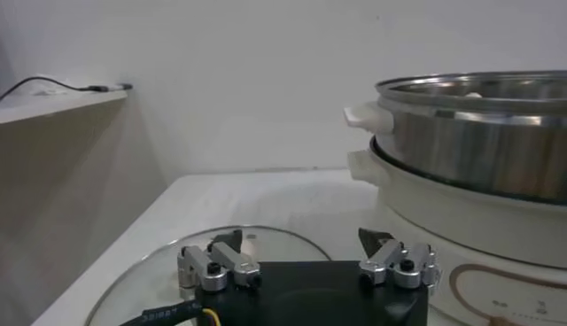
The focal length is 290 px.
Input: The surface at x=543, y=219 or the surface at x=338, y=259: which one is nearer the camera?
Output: The surface at x=543, y=219
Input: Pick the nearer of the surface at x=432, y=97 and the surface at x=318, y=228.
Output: The surface at x=432, y=97
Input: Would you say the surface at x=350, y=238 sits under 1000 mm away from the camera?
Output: Yes
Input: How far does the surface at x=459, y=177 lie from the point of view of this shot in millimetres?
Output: Approximately 237 mm
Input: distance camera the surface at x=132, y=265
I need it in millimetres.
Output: Approximately 415 mm
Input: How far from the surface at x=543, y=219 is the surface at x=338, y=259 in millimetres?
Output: Approximately 235 mm
